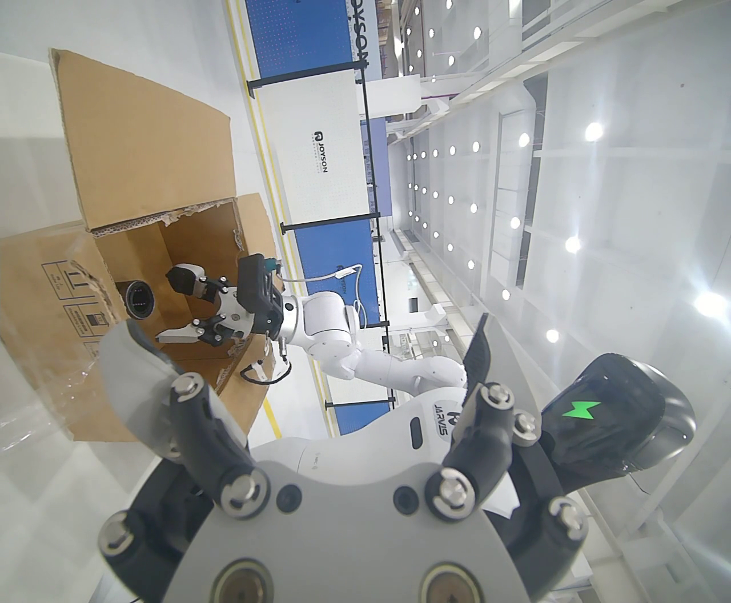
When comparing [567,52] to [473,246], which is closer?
[567,52]

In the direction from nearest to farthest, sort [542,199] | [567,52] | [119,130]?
[119,130], [567,52], [542,199]

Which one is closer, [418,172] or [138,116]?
[138,116]

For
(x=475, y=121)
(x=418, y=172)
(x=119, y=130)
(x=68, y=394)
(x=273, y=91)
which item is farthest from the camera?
(x=418, y=172)

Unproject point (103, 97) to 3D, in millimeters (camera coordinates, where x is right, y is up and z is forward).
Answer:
(-187, 158, 187)

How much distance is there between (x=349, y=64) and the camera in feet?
7.511

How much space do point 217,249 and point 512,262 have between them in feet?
24.426

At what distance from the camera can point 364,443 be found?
56.5 centimetres

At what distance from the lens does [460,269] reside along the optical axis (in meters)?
8.319

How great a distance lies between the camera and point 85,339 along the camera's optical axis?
0.771 ft

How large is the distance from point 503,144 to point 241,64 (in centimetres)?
606.8

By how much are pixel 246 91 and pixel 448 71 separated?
6.665m

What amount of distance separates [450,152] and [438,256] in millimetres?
3019

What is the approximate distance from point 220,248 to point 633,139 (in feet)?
19.588

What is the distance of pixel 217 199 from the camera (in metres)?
0.388

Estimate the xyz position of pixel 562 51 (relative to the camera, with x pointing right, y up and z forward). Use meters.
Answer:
(3.526, 4.207, 4.049)

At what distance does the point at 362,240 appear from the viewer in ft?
10.214

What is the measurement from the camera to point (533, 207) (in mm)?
5764

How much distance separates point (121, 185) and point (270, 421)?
2.554 m

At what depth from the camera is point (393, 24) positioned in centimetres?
669.9

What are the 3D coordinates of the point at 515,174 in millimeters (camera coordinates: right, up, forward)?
(3730, 2952, 5948)

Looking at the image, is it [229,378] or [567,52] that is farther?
[567,52]

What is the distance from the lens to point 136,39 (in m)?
1.126
